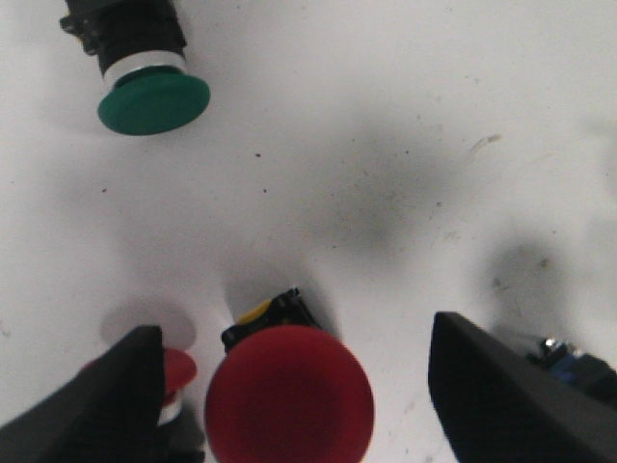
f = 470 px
### Report the depth value at the spot at (52,247).
About 18.8 centimetres

### Report the depth value at the spot at (317,193).
About 19.2 centimetres

### Report the depth value at the spot at (221,44).
About 19.5 centimetres

